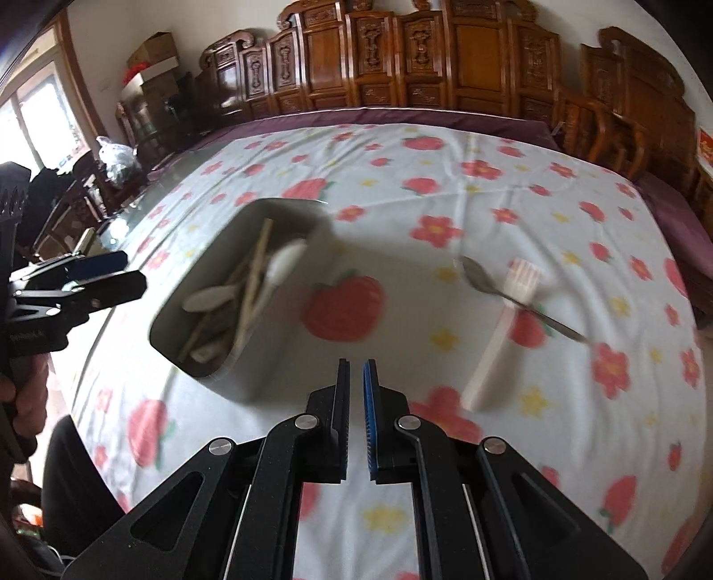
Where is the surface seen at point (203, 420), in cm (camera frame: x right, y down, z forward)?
(-13.8, 10.8, 20.6)

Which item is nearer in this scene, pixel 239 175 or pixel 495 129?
pixel 239 175

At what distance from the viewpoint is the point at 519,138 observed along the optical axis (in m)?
0.661

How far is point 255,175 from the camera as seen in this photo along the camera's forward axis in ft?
1.553

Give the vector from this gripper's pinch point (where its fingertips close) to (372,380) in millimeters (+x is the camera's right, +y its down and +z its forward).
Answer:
(6, -5, -25)

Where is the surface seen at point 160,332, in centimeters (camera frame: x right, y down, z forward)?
(-19.2, 3.1, 22.1)

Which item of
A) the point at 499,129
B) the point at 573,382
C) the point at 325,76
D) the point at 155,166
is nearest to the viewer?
the point at 573,382

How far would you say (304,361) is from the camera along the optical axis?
0.229 meters

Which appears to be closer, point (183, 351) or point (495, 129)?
point (183, 351)

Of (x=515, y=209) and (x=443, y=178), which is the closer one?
(x=515, y=209)

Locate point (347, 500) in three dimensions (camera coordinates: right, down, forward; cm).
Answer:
(-0.5, 14.0, 15.7)

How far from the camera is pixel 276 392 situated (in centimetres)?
21.5

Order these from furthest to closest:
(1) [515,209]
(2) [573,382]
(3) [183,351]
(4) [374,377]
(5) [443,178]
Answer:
(5) [443,178] > (1) [515,209] > (3) [183,351] > (2) [573,382] > (4) [374,377]

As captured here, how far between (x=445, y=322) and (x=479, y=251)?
3.89 inches

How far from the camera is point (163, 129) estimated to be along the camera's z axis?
3.897 feet

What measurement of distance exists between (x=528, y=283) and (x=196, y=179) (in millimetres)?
716

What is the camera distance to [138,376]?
24.4 cm

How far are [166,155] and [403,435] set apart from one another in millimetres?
1966

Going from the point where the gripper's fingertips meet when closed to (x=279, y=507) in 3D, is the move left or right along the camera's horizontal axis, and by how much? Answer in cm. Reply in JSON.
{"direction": "left", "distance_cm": 1.8}

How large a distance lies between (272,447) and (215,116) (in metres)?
2.031

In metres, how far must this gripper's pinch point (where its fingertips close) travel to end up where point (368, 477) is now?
0.095

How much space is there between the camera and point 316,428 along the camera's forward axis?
7.8 cm

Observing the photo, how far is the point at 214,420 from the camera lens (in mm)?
206

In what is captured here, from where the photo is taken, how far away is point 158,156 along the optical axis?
4.039 feet

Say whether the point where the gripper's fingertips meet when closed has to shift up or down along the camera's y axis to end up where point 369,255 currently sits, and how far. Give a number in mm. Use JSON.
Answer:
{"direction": "up", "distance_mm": 85}

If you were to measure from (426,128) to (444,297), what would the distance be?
1.478 ft

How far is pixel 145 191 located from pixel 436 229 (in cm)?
91.4
